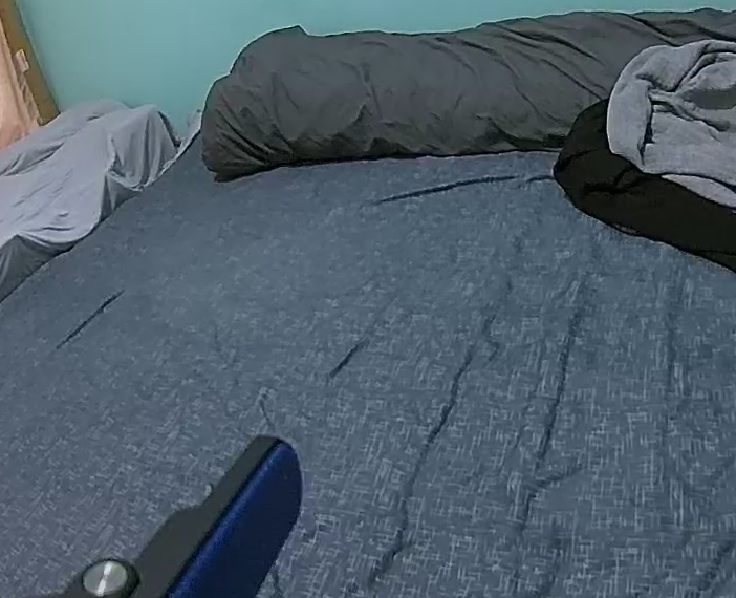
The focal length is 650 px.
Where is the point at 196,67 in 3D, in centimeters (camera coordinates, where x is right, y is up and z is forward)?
(-45.3, 55.4, 151.0)

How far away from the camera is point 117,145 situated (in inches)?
58.32

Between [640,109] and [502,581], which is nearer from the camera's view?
[502,581]

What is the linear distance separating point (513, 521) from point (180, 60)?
1406mm

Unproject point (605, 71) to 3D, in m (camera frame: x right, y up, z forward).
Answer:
(0.394, 0.393, 1.007)

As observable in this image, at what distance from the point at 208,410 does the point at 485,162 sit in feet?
2.145

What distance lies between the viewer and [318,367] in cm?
77.0

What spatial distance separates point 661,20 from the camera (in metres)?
1.011

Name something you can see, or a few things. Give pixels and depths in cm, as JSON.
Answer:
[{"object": "black garment", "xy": [705, 219], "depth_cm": 72.9}, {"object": "rolled dark grey duvet", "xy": [548, 66], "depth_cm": 104.9}, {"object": "blue bed sheet", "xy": [548, 440], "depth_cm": 57.0}, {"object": "crumpled grey garment", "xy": [720, 120], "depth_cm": 81.4}]

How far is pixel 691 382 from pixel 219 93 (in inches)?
40.68

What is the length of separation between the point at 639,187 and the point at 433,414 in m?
0.438

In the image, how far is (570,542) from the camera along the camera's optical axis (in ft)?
1.550

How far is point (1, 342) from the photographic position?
1072 millimetres

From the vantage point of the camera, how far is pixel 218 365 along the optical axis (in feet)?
2.711

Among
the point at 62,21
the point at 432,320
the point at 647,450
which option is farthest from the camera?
the point at 62,21

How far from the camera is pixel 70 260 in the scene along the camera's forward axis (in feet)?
4.161

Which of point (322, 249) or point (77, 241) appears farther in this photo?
point (77, 241)

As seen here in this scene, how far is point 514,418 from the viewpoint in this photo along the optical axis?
2.002 ft
